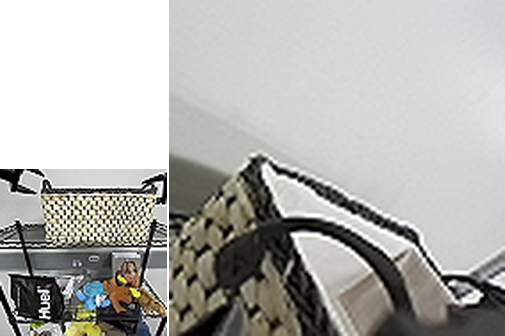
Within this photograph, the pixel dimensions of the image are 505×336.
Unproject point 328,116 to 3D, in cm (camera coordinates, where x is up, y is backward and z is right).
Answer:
(7.8, -49.2, -1.5)

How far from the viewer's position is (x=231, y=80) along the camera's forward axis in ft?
1.219

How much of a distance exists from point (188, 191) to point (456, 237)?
1.005 m

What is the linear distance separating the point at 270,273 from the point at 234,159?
29.3 cm

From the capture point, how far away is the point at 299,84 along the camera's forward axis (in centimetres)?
42.5

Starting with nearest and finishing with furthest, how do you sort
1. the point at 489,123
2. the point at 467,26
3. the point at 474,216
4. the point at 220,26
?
1. the point at 220,26
2. the point at 467,26
3. the point at 489,123
4. the point at 474,216

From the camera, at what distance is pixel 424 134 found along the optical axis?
648 millimetres

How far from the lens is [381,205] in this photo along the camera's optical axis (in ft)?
2.530

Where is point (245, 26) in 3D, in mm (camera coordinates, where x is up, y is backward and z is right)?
(153, -339, -99)

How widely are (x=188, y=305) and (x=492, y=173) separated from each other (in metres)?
0.879

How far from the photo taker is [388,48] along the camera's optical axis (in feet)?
1.518

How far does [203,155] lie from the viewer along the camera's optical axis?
16.55 inches

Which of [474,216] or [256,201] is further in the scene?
[474,216]

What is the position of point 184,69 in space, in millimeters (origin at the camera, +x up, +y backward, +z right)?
(109, -334, -167)

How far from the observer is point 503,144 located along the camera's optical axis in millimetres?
836

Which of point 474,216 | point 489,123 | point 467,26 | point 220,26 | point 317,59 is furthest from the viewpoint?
point 474,216

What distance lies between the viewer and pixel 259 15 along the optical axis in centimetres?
33.9

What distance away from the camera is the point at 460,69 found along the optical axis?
0.567 metres

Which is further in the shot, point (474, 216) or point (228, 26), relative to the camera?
point (474, 216)

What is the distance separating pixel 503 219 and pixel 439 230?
352 millimetres

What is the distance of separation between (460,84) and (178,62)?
0.465 meters

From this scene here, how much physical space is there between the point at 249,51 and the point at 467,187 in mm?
738
